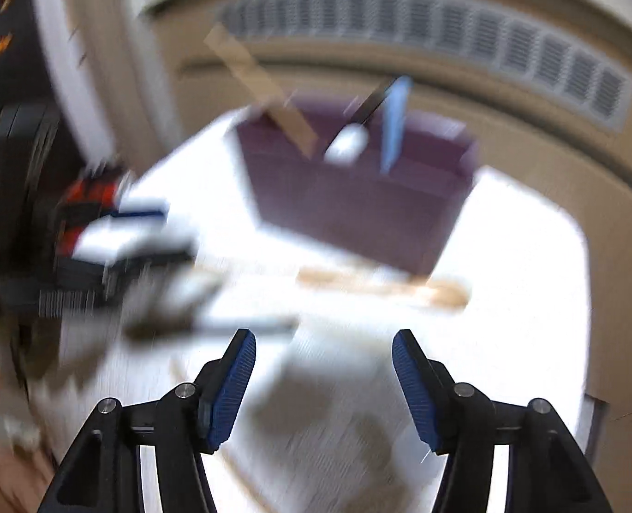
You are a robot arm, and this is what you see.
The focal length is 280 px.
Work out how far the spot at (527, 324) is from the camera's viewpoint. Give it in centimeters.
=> ~18.9 cm
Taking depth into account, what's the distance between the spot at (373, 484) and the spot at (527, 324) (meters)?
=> ~0.178 m
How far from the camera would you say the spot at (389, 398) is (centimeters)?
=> ~17.1 cm
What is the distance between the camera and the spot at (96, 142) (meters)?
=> ~1.296 m
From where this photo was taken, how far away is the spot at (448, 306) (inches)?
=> ~8.2 in
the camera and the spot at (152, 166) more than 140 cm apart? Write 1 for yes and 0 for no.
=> 0
